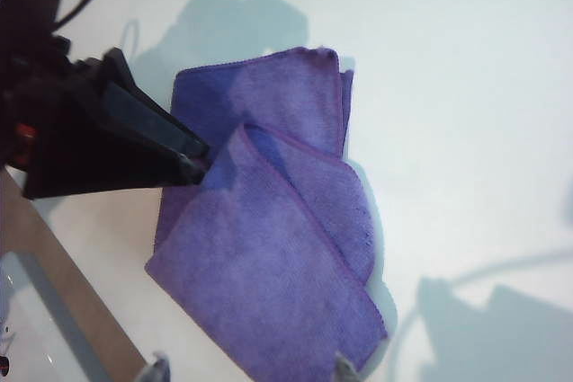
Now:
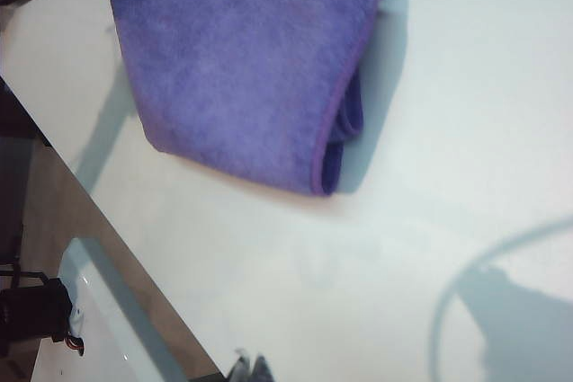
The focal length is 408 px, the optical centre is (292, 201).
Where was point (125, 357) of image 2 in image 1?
[61, 377]
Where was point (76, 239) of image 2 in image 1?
[11, 253]
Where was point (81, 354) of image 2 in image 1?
[4, 374]
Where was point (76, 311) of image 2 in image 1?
[5, 328]
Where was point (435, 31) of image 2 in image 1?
[389, 136]
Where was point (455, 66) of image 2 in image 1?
[401, 164]
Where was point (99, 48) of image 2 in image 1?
hidden
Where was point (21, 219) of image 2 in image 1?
out of view
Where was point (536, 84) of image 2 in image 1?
[454, 188]
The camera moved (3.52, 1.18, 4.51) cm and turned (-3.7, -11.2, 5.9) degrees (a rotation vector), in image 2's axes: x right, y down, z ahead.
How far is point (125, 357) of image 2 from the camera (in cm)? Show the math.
Same point in image 1: (61, 377)
Lens distortion: small
Corrected for the turn = (61, 377) rotated by (3.7, 11.2, -5.9) degrees = (177, 351)
Shift in x = 177 - 125 = 52 px
Pixels from centre = 177 - 292 = -115 px
Depth = (focal length × move right - pixels from centre × move ahead) / shift = (408 × 3.52 - (-115) × 4.51) / 52 = (1436.16 - (-518.65)) / 52 = 1954.81 / 52 = 37.6 cm
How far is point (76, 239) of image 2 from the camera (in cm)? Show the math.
Same point in image 1: (11, 253)
Lens distortion: small
Corrected for the turn = (11, 253) rotated by (3.7, 11.2, -5.9) degrees = (122, 244)
Shift in x = 122 - 76 = 46 px
Pixels from centre = 122 - 292 = -170 px
Depth = (focal length × move right - pixels from centre × move ahead) / shift = (408 × 3.52 - (-170) × 4.51) / 46 = (1436.16 - (-766.7)) / 46 = 2202.86 / 46 = 47.9 cm
